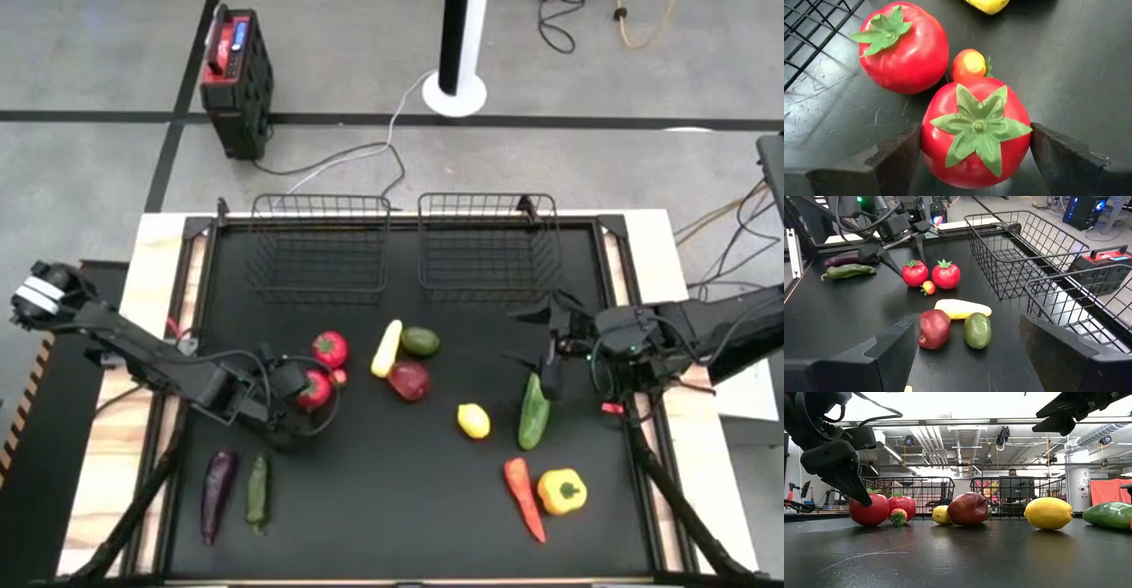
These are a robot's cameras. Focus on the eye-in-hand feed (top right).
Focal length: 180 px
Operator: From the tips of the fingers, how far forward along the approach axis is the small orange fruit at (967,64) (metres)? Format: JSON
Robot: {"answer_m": 0.033}
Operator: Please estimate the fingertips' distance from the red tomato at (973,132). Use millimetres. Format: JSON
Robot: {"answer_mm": 20}
